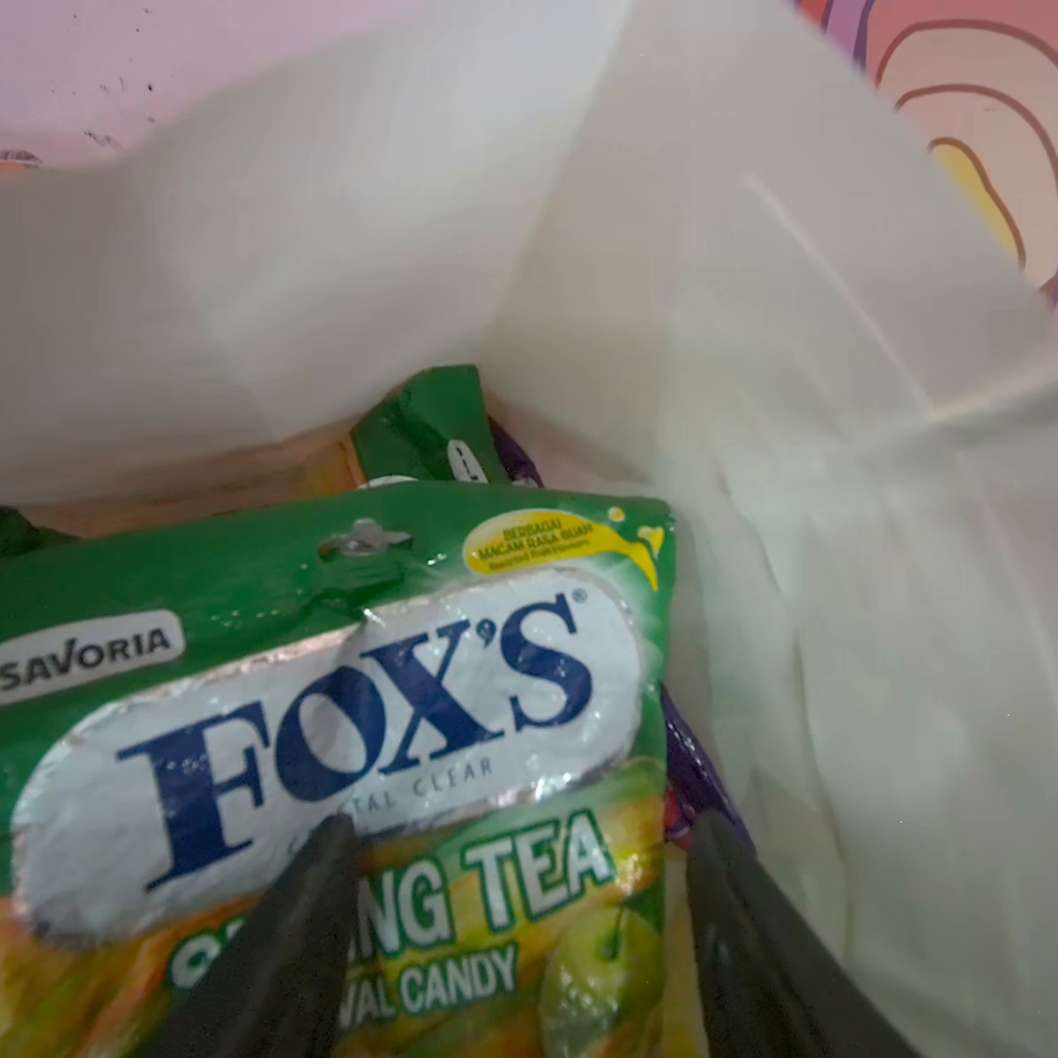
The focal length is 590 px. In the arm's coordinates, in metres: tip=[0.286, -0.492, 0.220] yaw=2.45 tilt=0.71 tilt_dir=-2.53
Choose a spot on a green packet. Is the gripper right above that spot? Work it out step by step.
Green packet: at (65, 736)
Spot straight below the gripper: (509, 861)
Offset right in the image ≈ -0.064 m
Offset up in the image ≈ 0.020 m
Image right, in the arm's axes = (cos(yaw), sin(yaw)) = (cos(2.45), sin(2.45)) = (-0.770, 0.638)
Image up, in the arm's axes = (-sin(yaw), cos(yaw)) = (-0.638, -0.770)
Move = offset right * image right + offset up * image up = -0.064 * (-0.770, 0.638) + 0.020 * (-0.638, -0.770) = (0.037, -0.056) m
New position = tip + move = (0.286, -0.492) + (0.037, -0.056) = (0.323, -0.548) m
Distance to move = sqrt(0.037^2 + (-0.056)^2) = 0.067 m
Lined up (within 0.02 m)? 0.067 >= 0.02, so no
